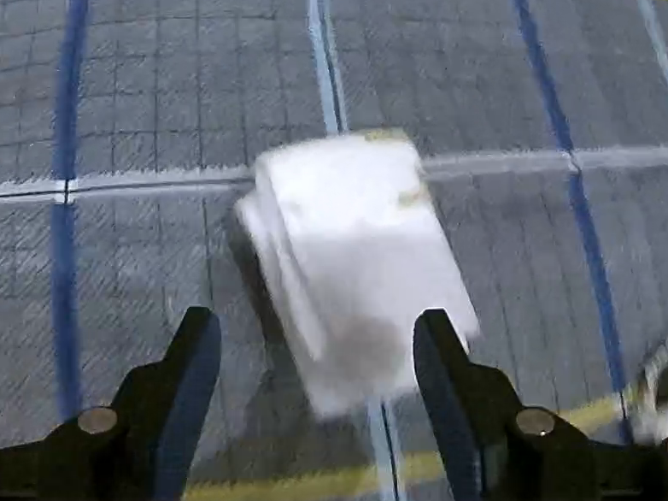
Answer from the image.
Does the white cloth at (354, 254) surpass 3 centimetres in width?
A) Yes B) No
A)
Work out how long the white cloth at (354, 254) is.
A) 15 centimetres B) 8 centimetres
B)
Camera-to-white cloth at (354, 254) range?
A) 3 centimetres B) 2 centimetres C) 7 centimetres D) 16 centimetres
D)
